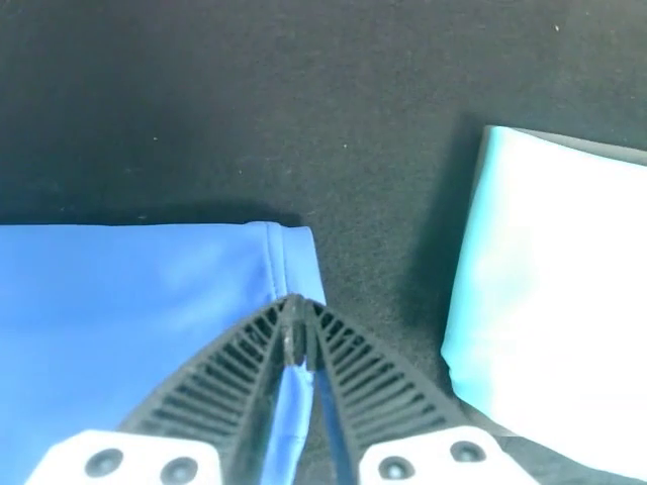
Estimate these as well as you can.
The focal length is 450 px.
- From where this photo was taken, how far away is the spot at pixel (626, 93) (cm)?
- approx. 25.6 centimeters
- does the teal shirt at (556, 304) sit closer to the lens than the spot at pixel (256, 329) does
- no
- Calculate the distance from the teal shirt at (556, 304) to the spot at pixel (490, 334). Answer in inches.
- approx. 1.3 inches
